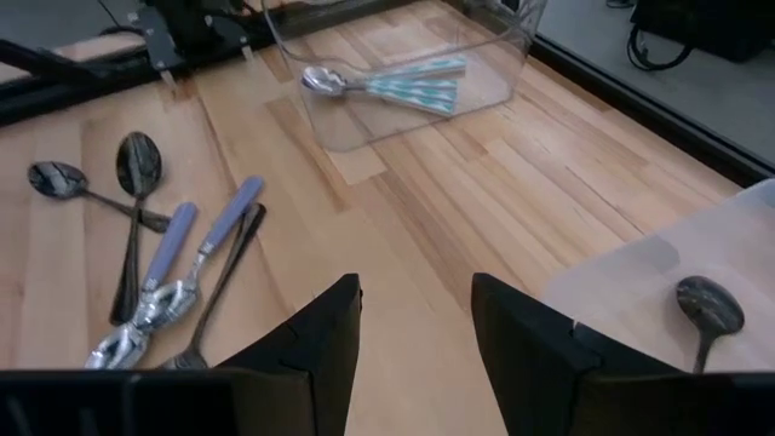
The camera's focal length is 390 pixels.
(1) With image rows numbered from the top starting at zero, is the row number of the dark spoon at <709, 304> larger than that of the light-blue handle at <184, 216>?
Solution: Yes
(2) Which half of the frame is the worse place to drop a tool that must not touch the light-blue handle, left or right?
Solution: Left
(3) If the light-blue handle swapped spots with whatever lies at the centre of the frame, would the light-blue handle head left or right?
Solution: Right
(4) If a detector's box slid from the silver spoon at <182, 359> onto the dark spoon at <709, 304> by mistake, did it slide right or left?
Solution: Right
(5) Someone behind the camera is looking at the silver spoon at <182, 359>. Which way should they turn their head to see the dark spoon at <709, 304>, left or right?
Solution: Right
